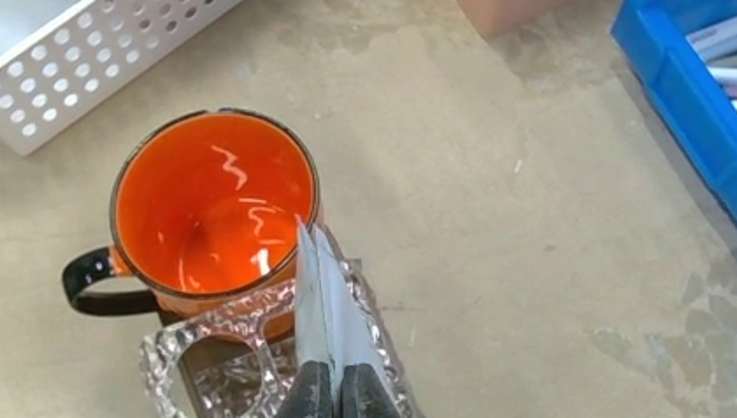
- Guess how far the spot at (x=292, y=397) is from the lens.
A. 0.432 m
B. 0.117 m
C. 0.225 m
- B. 0.117 m
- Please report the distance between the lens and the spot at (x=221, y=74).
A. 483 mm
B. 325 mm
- A. 483 mm
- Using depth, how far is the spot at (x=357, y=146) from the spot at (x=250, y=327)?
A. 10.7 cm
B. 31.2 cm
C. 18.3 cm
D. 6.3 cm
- C. 18.3 cm
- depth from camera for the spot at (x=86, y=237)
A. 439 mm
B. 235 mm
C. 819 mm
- A. 439 mm
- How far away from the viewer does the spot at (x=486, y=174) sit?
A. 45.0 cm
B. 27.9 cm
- A. 45.0 cm
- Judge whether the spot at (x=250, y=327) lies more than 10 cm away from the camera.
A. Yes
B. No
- A. Yes
